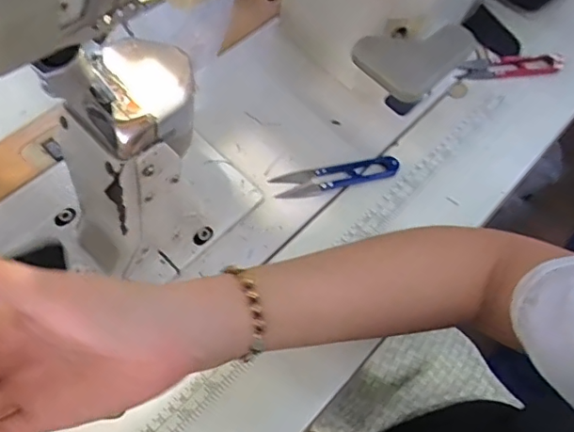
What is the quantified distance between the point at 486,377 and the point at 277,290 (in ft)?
1.277

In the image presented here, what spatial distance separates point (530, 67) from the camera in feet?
1.824

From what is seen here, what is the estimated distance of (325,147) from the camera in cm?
50.2

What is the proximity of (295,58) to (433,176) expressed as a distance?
0.185m

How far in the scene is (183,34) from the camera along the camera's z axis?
0.493 m

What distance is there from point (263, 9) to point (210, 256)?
288 millimetres

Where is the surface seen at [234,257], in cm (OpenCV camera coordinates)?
(-4.3, 3.4, 43.6)

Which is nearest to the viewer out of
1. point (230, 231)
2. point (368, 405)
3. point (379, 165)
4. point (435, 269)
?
point (435, 269)

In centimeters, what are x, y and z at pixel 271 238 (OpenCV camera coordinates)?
(-1.3, 1.9, 44.7)

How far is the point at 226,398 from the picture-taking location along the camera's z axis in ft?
1.265

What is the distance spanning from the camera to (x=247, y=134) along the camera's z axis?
49.3 centimetres

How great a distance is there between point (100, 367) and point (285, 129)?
308mm

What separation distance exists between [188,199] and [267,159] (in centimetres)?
9.1

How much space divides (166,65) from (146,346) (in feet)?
0.487

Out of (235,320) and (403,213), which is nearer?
(235,320)

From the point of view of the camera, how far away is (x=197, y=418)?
0.375 m

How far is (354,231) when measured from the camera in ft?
1.505

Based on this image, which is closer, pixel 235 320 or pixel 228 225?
pixel 235 320

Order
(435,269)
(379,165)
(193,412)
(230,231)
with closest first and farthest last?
(435,269)
(193,412)
(230,231)
(379,165)

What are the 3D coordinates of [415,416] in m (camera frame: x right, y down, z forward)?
(0.132, 0.206, 0.546)

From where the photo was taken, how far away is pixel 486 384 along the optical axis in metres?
0.575

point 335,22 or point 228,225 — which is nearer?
point 228,225

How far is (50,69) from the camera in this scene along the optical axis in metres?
0.228
